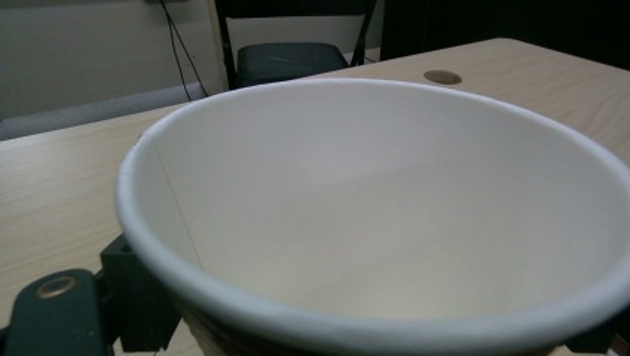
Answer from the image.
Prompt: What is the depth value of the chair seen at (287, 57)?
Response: about 1.182 m

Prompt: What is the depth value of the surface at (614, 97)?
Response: about 0.387 m

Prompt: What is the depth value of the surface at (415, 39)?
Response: about 1.431 m

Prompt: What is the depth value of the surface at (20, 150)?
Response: about 0.285 m

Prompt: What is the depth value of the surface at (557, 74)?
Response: about 0.444 m

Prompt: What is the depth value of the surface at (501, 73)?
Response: about 0.445 m

